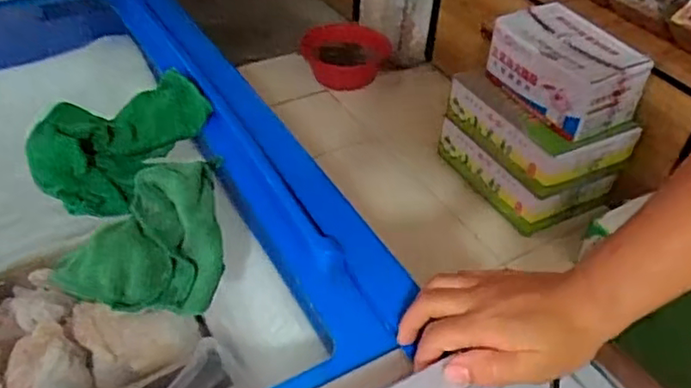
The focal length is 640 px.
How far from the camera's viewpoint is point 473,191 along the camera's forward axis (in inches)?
69.51

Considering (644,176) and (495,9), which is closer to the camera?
(644,176)

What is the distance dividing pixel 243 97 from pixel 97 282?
30.3cm

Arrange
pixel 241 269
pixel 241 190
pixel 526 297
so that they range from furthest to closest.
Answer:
pixel 241 269
pixel 241 190
pixel 526 297

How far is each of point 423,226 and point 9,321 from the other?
0.951m

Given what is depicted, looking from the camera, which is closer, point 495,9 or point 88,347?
point 88,347

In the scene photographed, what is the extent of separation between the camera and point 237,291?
2.244 feet

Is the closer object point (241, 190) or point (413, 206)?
point (241, 190)

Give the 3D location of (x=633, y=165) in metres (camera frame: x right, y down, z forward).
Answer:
(0.693, -0.069, 1.542)

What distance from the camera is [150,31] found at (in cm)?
79.2

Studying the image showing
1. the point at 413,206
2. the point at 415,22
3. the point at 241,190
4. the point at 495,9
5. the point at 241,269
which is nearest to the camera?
the point at 241,190

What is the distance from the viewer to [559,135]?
4.996 ft

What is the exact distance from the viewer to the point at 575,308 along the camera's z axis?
16.09 inches

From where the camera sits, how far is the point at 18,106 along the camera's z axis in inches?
36.55

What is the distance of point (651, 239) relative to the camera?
15.83 inches

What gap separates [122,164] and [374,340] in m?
0.294

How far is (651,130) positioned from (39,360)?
4.426ft

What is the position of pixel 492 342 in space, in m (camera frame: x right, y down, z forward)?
(0.096, 0.096, 0.418)

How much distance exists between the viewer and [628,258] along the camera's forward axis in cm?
40.6

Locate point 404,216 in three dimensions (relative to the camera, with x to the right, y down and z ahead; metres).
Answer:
(0.156, 0.060, 1.703)

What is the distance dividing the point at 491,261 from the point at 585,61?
51.9cm

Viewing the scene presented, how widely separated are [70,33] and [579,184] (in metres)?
1.164

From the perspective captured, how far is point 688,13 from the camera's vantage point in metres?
1.341
